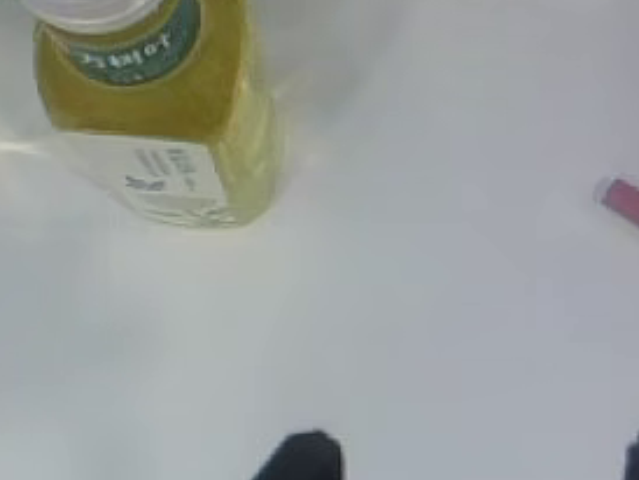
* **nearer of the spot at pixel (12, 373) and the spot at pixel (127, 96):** the spot at pixel (127, 96)
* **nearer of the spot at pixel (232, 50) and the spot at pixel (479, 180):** the spot at pixel (232, 50)
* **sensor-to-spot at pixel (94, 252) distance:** 47.8 cm
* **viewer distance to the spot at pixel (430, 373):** 46.1 cm
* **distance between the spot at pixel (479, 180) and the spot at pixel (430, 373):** 8.3 cm
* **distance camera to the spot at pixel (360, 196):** 47.8 cm
